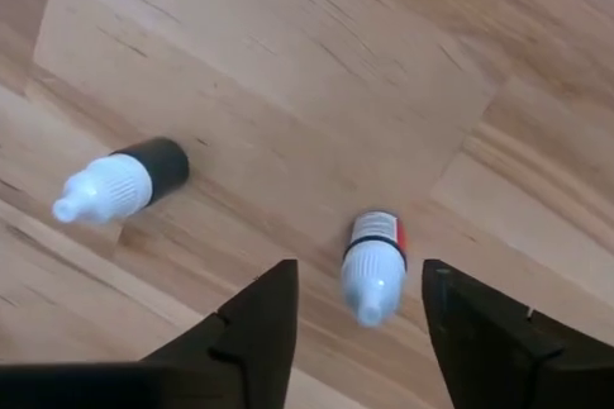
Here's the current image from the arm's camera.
Question: Which has less clearance from the photo's bottom edge, the white cap @ <109, 190> or the small white-capped bottle @ <374, 266>?
Answer: the small white-capped bottle

Question: If the white cap @ <109, 190> were dragged vertically to the bottom of the photo, would the bottom-right quarter contain it?
Answer: no

Question: Which way, right or left, is the wrong direction to pan the camera to centre the white cap @ <109, 190>?
Answer: right

